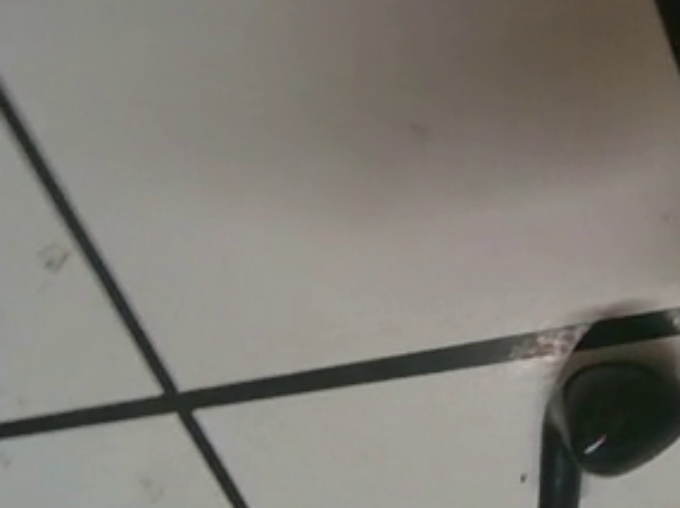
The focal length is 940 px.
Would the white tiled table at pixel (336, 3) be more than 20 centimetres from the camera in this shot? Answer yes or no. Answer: no
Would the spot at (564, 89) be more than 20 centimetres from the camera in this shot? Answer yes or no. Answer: no
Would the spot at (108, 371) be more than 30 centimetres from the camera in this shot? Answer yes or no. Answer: no
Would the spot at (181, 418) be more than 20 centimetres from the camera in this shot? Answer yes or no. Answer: no
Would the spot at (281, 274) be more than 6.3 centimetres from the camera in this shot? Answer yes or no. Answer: yes
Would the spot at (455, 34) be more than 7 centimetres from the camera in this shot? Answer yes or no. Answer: yes
